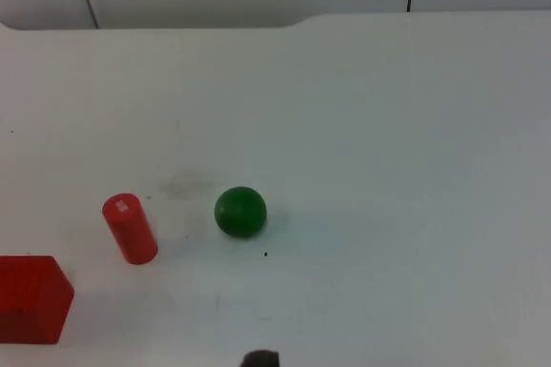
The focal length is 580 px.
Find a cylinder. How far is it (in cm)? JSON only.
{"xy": [130, 228], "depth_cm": 45.0}
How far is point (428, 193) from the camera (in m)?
0.526
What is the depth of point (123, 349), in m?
0.436
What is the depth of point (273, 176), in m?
0.547
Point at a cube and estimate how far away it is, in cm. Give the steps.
Location: (30, 298)
Endpoints: (37, 255), (37, 343)
Apparent span = 343 - 255 = 88 px
Physical span ≈ 6.6 cm
Depth = focal length * physical span / apparent span = 580 * 6.6 / 88 = 43.5 cm
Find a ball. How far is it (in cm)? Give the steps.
Location: (240, 212)
Endpoints: (214, 212), (266, 212)
Apparent span = 266 - 214 = 52 px
Physical span ≈ 4.3 cm
Depth = focal length * physical span / apparent span = 580 * 4.3 / 52 = 48.0 cm
